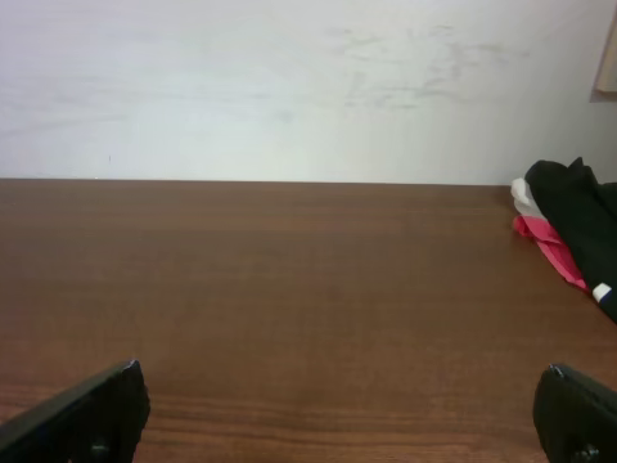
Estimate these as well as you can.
Operator: What's the depth of the point at <59, 205> in this frame (centimeters)?
Robot: 58.0 centimetres
Operator: From the camera, how far is the point at <570, 216> (centimeters)?
Robot: 44.2 centimetres
Operator: What's farther from the viewpoint: the point at <131, 380> or the point at <197, 179>?
Robot: the point at <197, 179>
Operator: I need to know: is the point at <176, 355> nearer the camera than the point at <478, 58> is?
Robot: yes
Operator: What's the depth of the point at <447, 327> in this frame (centimeters)?
Robot: 35.1 centimetres
Operator: Judging from the image, how far is the point at <447, 327> from the point at <59, 205> (centimeters)?
Robot: 51.9 centimetres
